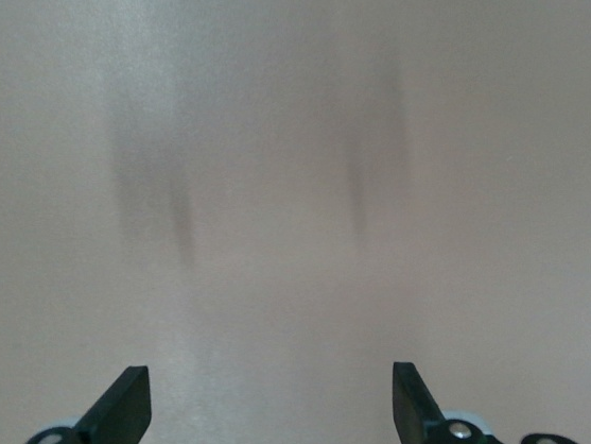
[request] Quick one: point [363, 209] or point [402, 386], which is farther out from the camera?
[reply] point [363, 209]
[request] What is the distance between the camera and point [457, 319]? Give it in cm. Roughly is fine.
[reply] 23 cm
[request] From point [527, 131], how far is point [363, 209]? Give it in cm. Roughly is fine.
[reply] 11 cm
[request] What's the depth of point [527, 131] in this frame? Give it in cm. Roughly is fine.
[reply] 23 cm
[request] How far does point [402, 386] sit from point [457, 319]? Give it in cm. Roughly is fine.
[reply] 12 cm
